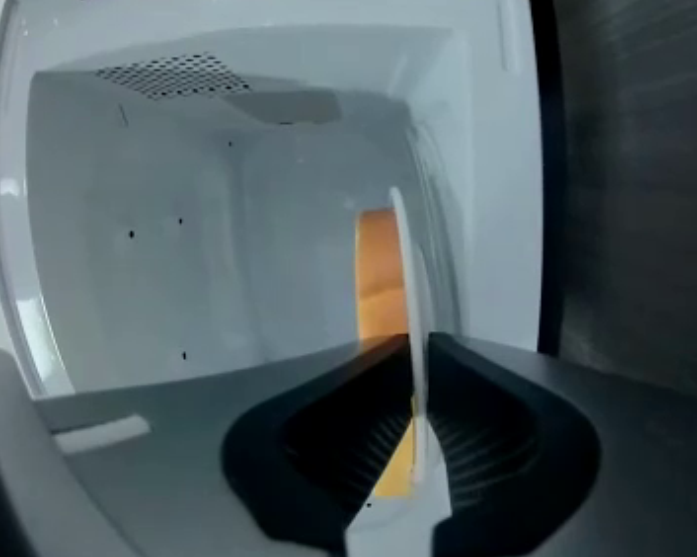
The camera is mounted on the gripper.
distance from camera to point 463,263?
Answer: 111 millimetres.
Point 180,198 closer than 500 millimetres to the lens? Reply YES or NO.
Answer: YES.
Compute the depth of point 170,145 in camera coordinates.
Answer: 231 millimetres.
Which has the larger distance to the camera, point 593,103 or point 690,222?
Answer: Point 593,103.
